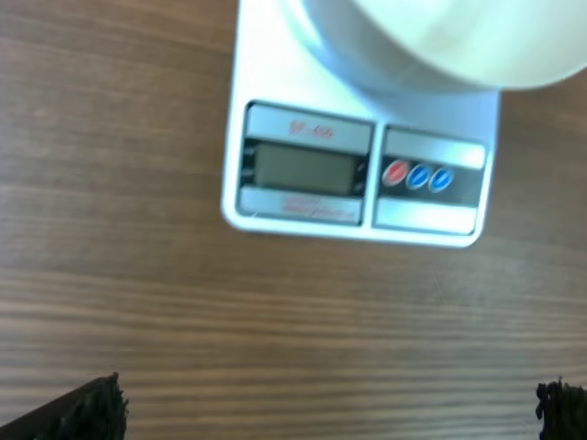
Prompt: Distance from the end of the fingers to the scale at (364, 176), please. Roughly is fine.
Response: About 16 cm

